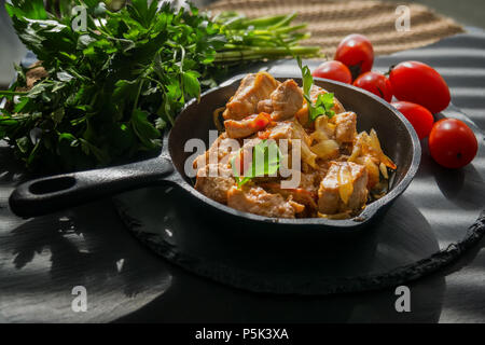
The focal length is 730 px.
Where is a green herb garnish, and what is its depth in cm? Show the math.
Position in the image: (321, 98)
Edges: (296, 56), (329, 116)
Size in pixels = √((329 − 296)² + (116 − 56)²) = 68 px
Actual size ≈ 4.4 cm
Depth = focal length × actual size ÷ size in pixels = 730 × 4.4 ÷ 68 = 47.2 cm
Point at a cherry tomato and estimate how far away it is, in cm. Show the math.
Position in the image: (419, 85)
Edges: (391, 70), (448, 102)
Size in pixels = √((448 − 391)² + (102 − 70)²) = 65 px
Actual size ≈ 5.0 cm
Depth = focal length × actual size ÷ size in pixels = 730 × 5.0 ÷ 65 = 56.2 cm
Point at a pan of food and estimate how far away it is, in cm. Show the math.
Position in the image: (265, 156)
Edges: (13, 192), (417, 140)
Size in pixels = √((417 − 13)² + (192 − 140)²) = 407 px
Actual size ≈ 25.2 cm
Depth = focal length × actual size ÷ size in pixels = 730 × 25.2 ÷ 407 = 45.2 cm
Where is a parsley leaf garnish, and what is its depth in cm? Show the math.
Position in the image: (258, 156)
Edges: (234, 177), (278, 149)
Size in pixels = √((278 − 234)² + (177 − 149)²) = 52 px
Actual size ≈ 3.0 cm
Depth = focal length × actual size ÷ size in pixels = 730 × 3.0 ÷ 52 = 42.1 cm
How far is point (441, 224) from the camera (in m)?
0.458
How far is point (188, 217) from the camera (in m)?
0.453
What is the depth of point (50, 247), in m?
0.439
